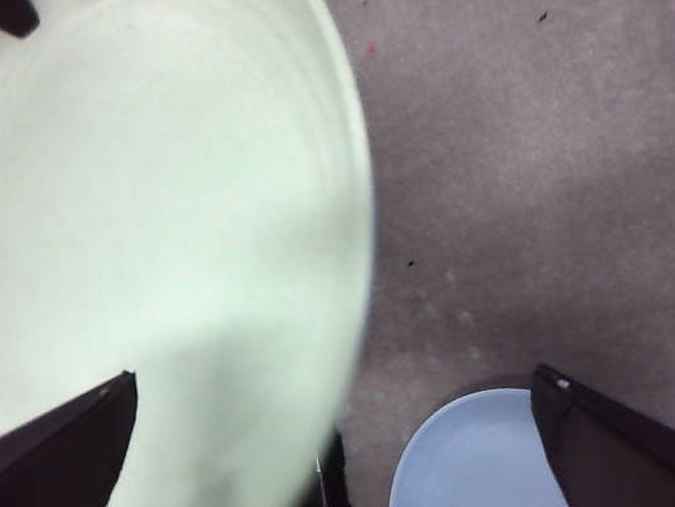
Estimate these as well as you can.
The point at column 146, row 98 or the point at column 354, row 48, which one's closer? the point at column 146, row 98
How far is the point at column 374, row 139 from where the picture was taken? No need to be exact. 42 cm
From the point at column 279, row 437, how far is the point at column 644, row 109? No need to be exact. 24 cm
How far is the point at column 413, row 298 from where the picture was taken? No need to be exact. 39 cm
hey which is further back, the point at column 644, row 109 or the point at column 164, row 496 the point at column 644, row 109
